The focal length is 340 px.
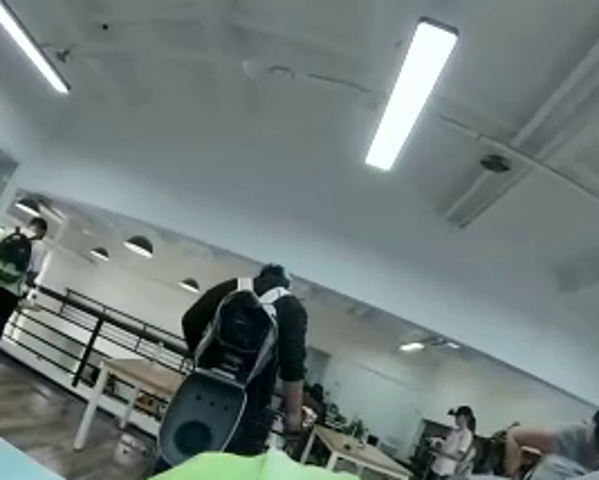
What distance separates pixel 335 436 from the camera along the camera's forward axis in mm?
2997

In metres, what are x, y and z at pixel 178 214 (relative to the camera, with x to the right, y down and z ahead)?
(-1.287, -0.312, 3.562)

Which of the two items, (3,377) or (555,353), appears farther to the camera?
(555,353)

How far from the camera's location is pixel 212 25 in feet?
9.349

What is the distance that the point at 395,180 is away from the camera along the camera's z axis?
151.36 inches

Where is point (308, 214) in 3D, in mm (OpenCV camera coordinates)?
(95, -272, 3643)

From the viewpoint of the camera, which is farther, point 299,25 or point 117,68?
point 117,68

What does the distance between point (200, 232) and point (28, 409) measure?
236.9 centimetres

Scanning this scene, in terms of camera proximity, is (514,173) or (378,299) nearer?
(514,173)

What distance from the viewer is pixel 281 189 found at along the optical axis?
372.0cm

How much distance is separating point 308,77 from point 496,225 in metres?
2.703

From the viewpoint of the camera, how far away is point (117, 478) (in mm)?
1672

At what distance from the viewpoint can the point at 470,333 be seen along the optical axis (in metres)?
3.324

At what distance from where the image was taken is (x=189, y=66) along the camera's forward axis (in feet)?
11.013

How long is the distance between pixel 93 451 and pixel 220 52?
3642 millimetres

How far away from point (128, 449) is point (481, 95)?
13.204 ft

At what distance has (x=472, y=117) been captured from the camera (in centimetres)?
276.6

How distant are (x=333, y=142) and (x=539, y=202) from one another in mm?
2141

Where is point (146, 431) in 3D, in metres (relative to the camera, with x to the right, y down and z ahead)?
(-1.502, 1.866, 2.763)

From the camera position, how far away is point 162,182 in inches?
145.19

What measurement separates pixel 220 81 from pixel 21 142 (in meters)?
2.543
